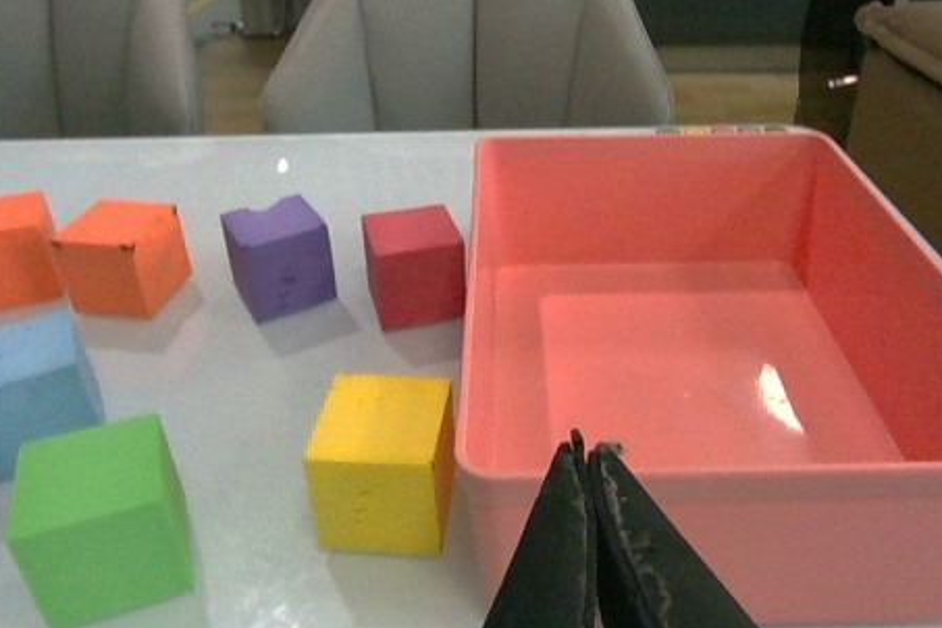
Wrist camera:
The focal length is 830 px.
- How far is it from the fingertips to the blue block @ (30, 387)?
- It measures 0.420m.
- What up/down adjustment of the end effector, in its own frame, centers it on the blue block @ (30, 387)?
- Shift 0.201m down.
